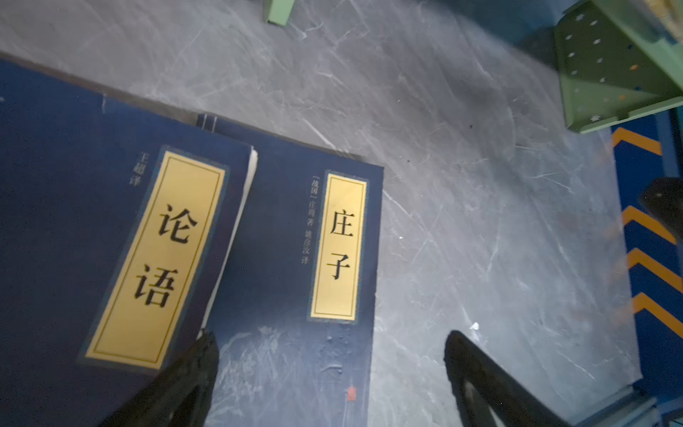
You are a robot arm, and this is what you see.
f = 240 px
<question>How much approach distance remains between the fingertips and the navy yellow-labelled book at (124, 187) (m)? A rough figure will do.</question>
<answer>0.05 m</answer>
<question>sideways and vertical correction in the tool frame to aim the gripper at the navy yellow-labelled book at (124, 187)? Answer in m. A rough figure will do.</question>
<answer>Left 0.10 m / up 0.04 m</answer>
